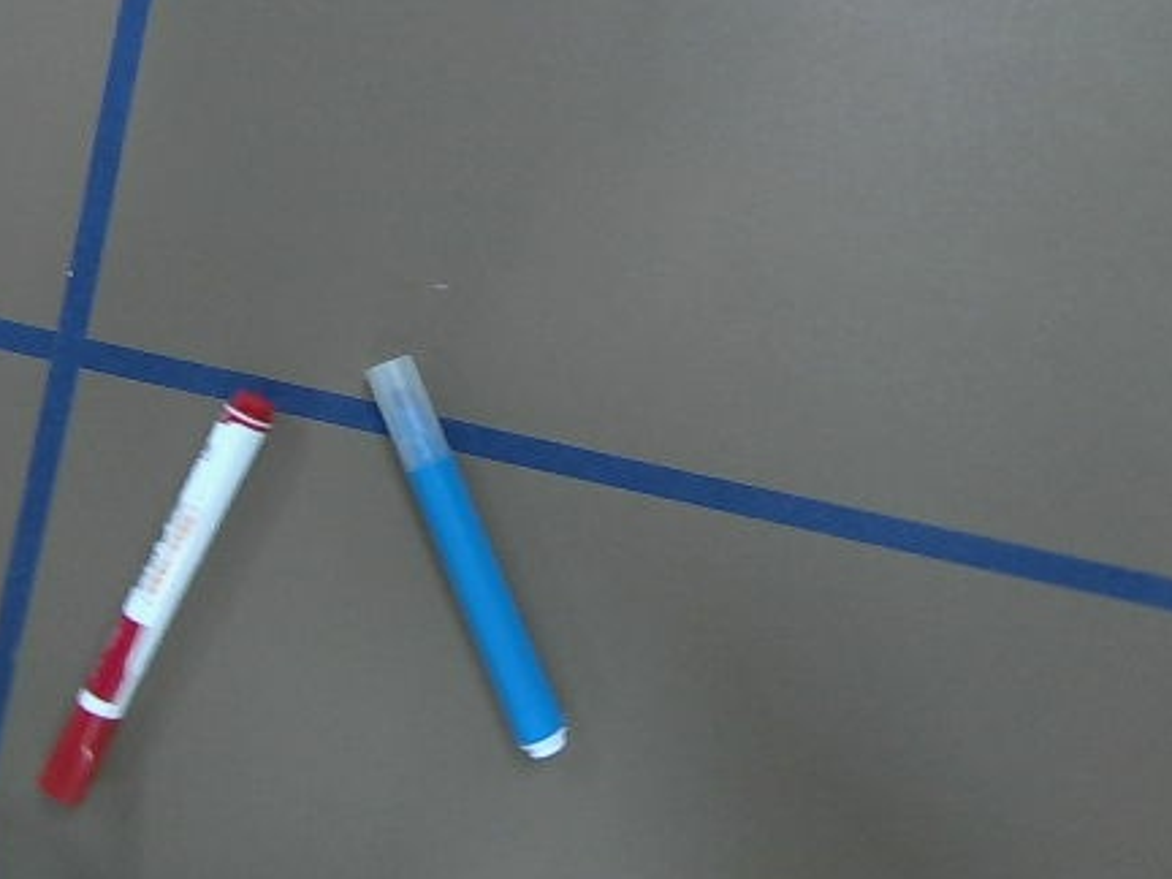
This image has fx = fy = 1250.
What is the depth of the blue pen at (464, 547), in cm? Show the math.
True size ≈ 13.4 cm
Edges: (387, 361), (550, 754)
Apparent size = √((550 − 387)² + (754 − 361)²) = 425 px
Depth = focal length × true size / apparent size = 1250 × 13.4 / 425 = 39.4 cm
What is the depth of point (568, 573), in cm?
40.5
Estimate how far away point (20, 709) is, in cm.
41.8
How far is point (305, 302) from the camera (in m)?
0.415
